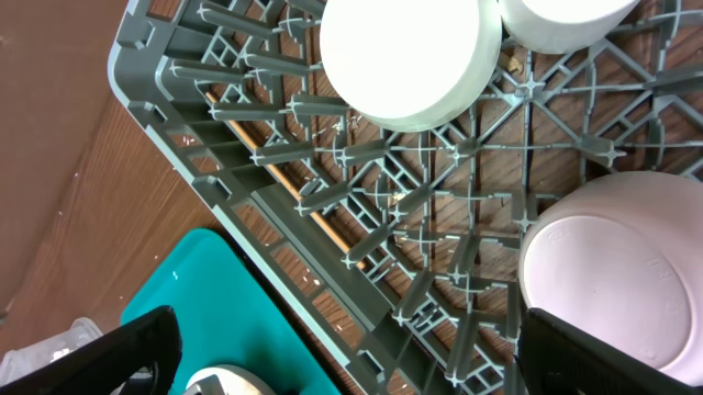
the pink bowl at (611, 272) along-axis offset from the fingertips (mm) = 74
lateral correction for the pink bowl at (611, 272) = right
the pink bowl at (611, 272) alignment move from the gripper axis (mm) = 132 right / 37 down
